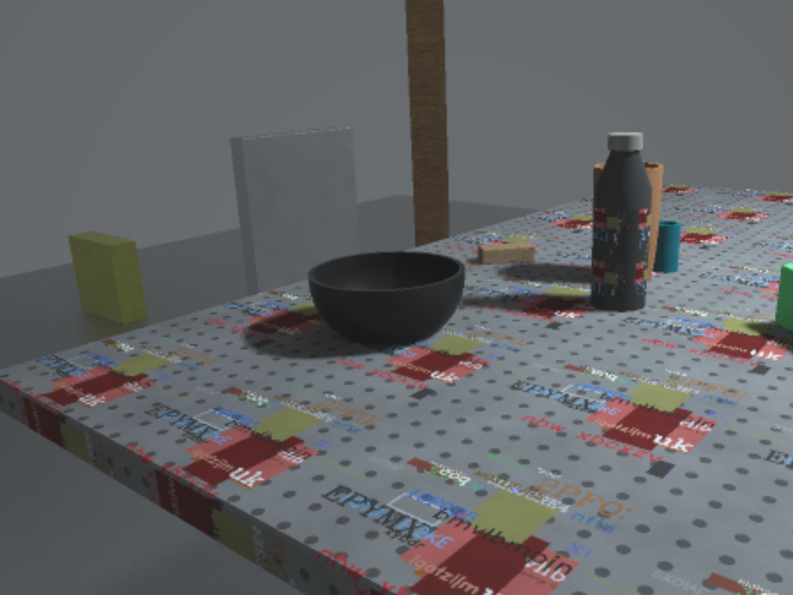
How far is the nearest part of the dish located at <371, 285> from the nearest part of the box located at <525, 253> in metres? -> 0.163
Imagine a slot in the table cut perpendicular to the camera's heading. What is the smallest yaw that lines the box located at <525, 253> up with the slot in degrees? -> 7
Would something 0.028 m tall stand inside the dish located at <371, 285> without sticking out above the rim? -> yes
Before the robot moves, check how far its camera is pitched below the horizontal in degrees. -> 17
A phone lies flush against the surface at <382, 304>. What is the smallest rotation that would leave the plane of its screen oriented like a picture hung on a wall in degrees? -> 6
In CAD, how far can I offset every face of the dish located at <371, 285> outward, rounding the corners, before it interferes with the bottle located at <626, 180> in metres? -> 0.125
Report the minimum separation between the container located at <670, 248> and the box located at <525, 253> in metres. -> 0.129
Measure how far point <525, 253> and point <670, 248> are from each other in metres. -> 0.161
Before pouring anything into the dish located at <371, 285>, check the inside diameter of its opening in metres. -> 0.124
